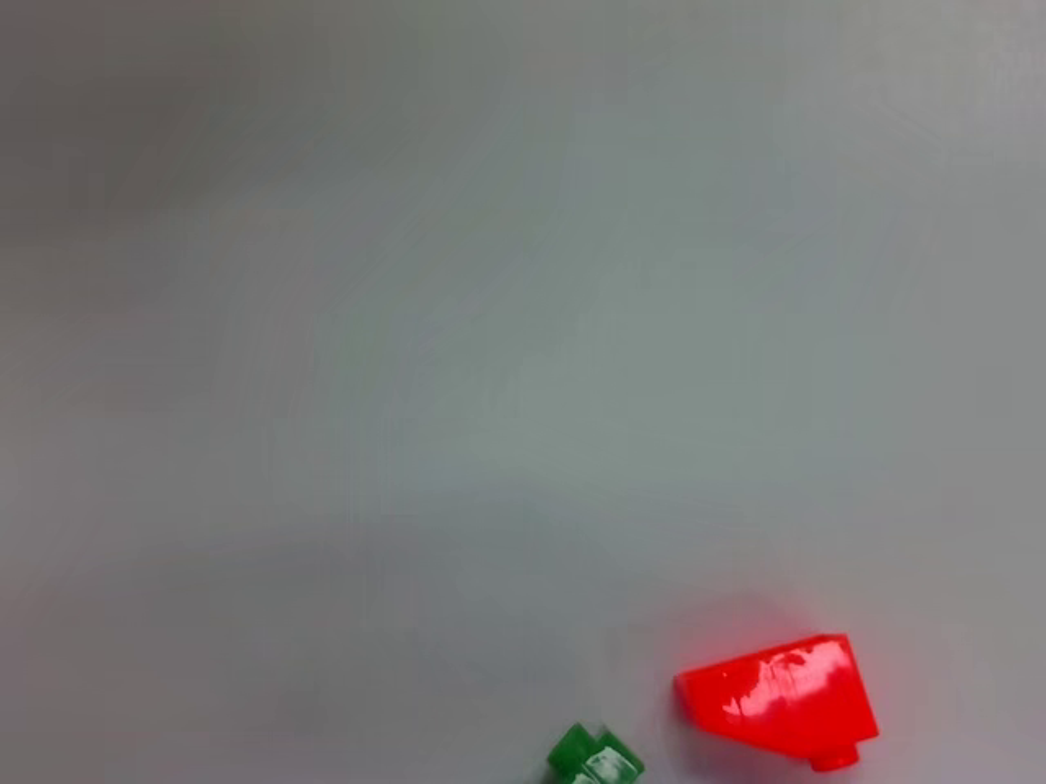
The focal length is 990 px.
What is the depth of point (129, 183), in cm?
22.5
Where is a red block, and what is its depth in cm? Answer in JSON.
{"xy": [775, 698], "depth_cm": 18.3}
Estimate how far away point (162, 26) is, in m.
0.23
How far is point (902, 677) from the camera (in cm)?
19.6
